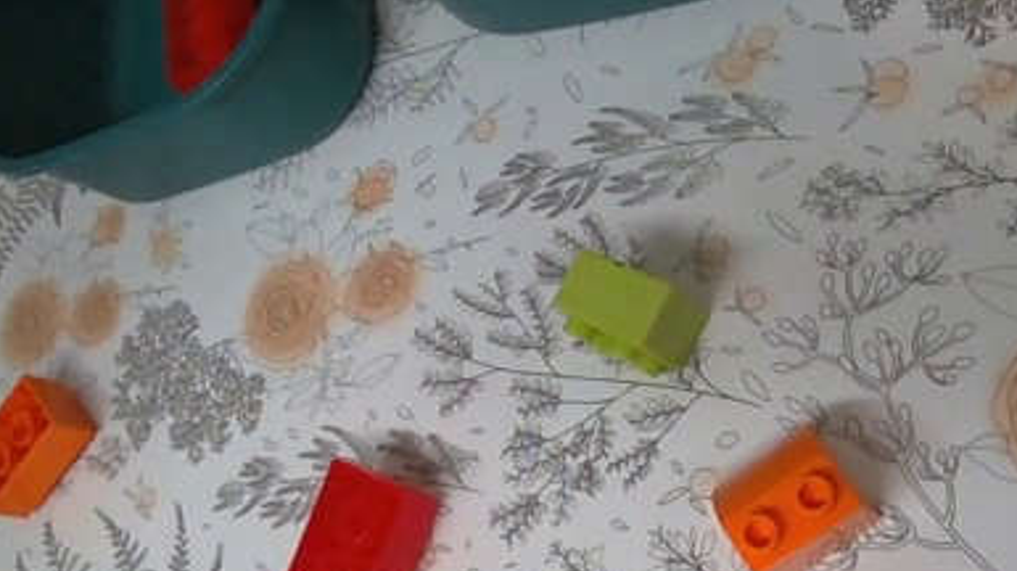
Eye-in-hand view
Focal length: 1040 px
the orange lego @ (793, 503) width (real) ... 3.3 centimetres
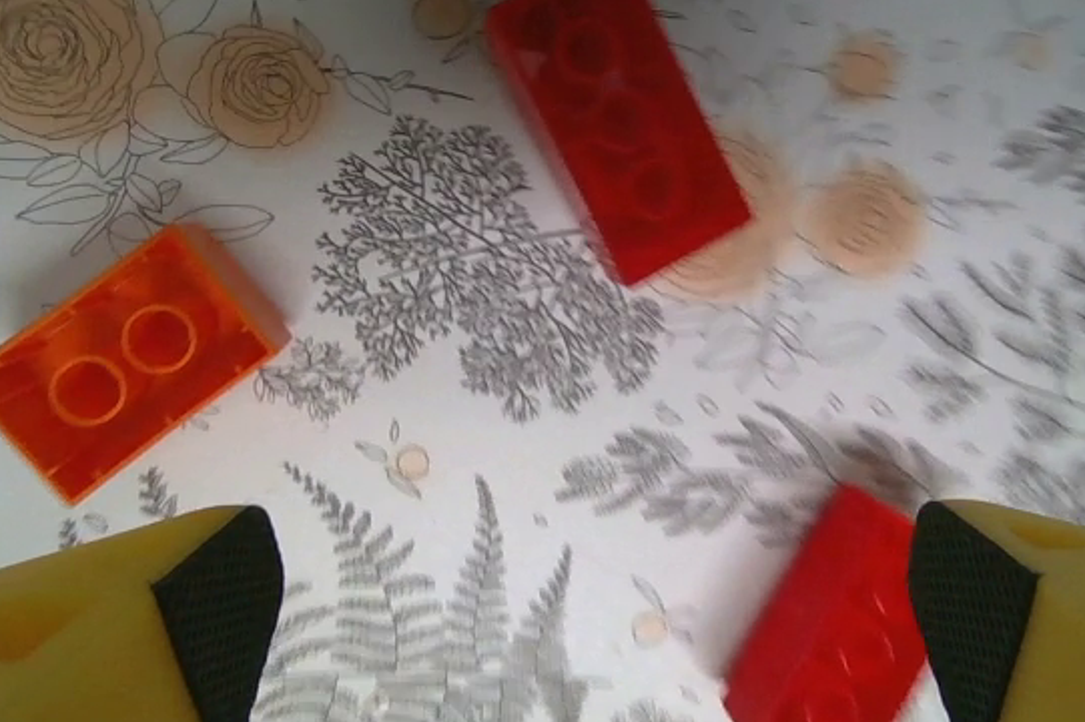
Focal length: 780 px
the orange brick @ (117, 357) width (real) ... 3.0 centimetres
